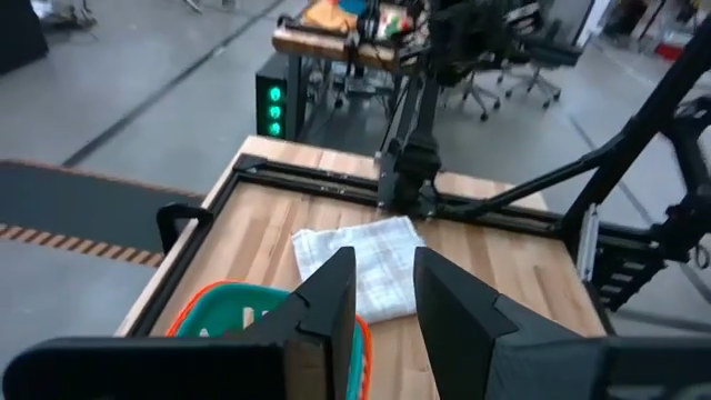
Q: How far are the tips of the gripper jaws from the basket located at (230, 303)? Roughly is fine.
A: 17in.
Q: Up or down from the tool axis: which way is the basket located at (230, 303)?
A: Down.
